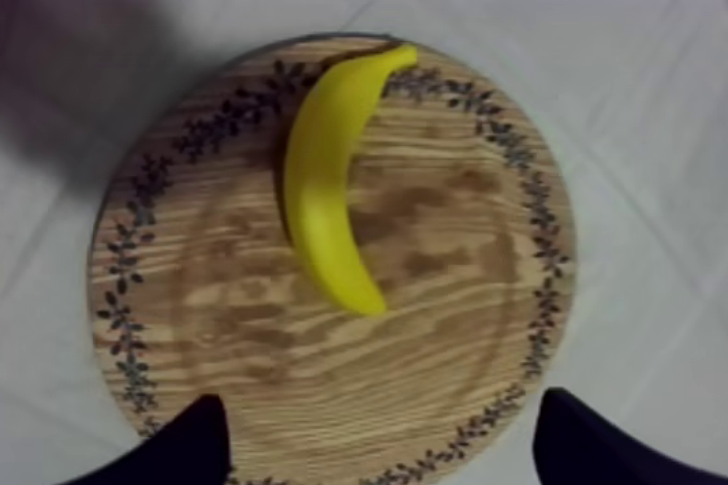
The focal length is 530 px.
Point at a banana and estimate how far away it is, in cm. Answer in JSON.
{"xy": [323, 191], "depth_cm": 27.3}
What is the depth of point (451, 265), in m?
0.337
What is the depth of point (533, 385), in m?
0.384
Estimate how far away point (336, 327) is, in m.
0.323
